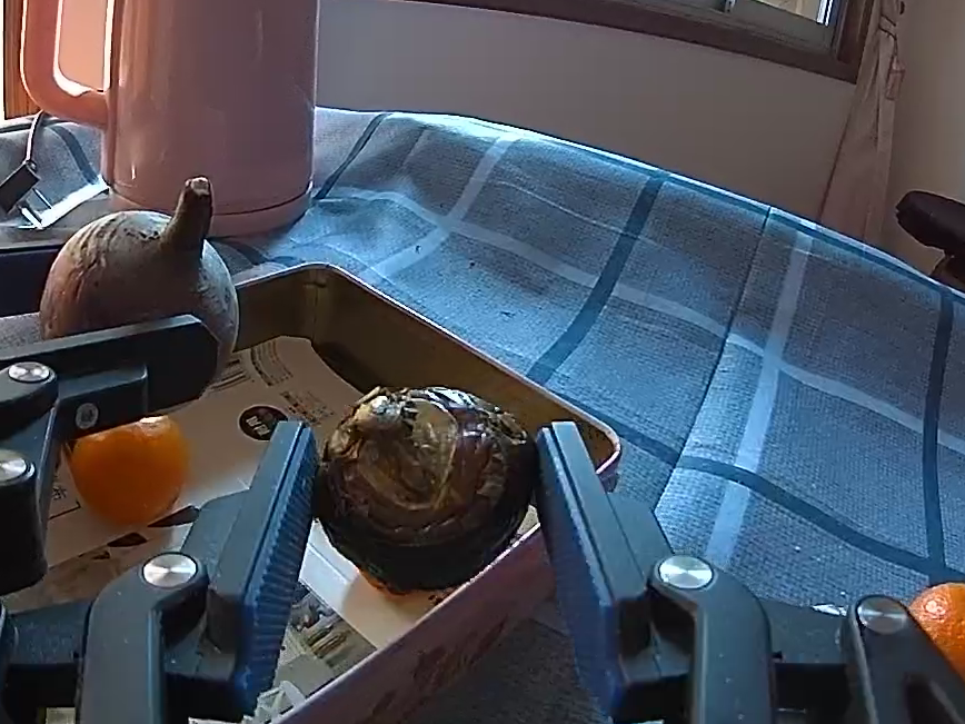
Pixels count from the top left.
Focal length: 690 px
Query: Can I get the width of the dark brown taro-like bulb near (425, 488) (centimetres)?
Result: 3.6 centimetres
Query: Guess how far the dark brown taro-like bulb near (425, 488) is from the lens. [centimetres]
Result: 10.8 centimetres
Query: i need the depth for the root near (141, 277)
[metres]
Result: 0.140 metres
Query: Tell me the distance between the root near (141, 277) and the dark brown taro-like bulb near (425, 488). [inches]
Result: 3.0 inches
